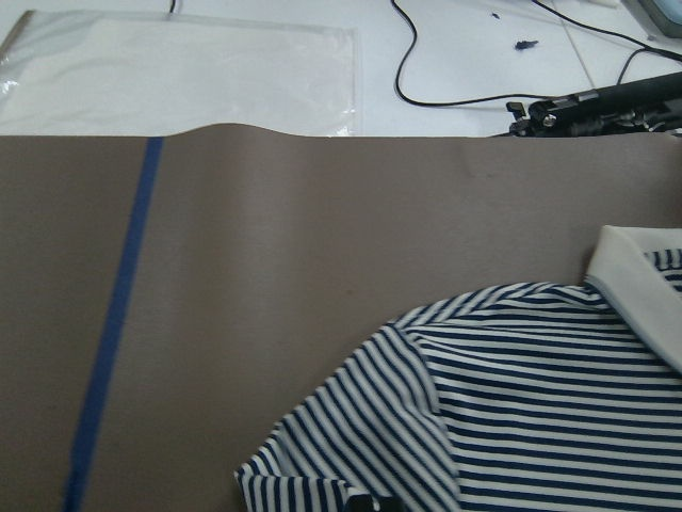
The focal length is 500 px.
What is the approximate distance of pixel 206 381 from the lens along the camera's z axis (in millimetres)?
242

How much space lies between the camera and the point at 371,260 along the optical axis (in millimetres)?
283

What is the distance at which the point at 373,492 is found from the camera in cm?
21.9

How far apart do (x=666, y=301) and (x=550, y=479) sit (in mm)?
129

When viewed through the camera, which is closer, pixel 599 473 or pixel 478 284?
pixel 599 473

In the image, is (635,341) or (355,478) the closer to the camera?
(355,478)

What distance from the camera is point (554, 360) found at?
258mm

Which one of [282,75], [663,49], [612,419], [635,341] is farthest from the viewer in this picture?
[663,49]

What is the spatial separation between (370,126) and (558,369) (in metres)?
0.299

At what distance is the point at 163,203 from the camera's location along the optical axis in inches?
11.38

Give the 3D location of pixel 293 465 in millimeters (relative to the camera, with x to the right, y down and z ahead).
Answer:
(-22, 93, 223)

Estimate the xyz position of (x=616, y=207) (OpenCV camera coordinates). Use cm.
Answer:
(17.4, -3.3, 31.4)

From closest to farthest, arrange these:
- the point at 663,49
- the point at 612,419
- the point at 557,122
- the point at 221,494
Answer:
the point at 221,494
the point at 612,419
the point at 557,122
the point at 663,49

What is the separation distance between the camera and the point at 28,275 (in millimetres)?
260

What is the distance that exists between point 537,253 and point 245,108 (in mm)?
305

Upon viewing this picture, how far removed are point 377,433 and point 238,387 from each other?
0.231ft

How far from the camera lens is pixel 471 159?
1.067ft

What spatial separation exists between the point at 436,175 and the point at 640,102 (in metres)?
0.262

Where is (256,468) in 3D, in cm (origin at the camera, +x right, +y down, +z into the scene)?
(-3.8, 9.3, 22.1)

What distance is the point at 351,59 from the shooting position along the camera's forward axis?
0.521m

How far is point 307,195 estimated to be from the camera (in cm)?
30.1

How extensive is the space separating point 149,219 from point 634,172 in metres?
0.309

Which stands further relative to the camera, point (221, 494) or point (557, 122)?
point (557, 122)
